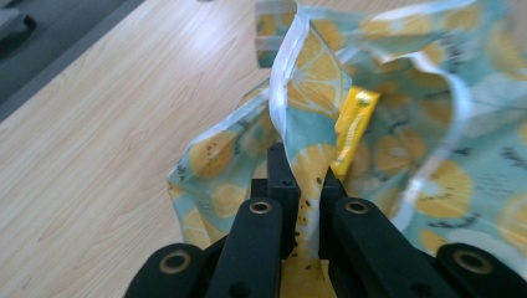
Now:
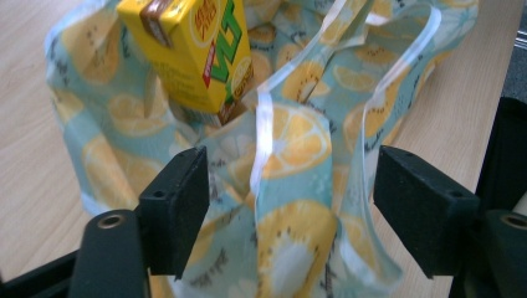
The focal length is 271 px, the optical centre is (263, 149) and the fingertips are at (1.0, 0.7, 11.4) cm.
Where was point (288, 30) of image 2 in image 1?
[388, 120]
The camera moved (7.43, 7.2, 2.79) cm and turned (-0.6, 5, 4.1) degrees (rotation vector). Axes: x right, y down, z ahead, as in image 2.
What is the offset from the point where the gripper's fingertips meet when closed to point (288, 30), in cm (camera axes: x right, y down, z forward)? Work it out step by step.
Same point in image 1: (388, 120)
Lens distortion: small
Corrected for the turn = (388, 120) rotated by (0.6, -5, -4.1) degrees = (358, 110)
Disparity in y = 110 - 30 = 80 px
Pixels from centre = 110 - 149 = -39 px
Depth = (focal length * move down - pixels from centre * move ahead) / disparity = (271 * 7.2 - (-39) * 2.79) / 80 = (1951.2 - (-108.81)) / 80 = 2060.01 / 80 = 25.8 cm
Right of the camera = (x - centre x) * depth / focal length = (288 - 263) * 25.8 / 271 = 2.4 cm
Down from the camera = (y - centre y) * depth / focal length = (30 - 149) * 25.8 / 271 = -11.3 cm
From the fingertips = (right, down, depth) - fingertips = (2.4, -11.3, 25.8) - (1.0, 0.7, 11.4) = (1.4, -12.0, 14.4) cm
Would the fingertips close on that exact spot? no
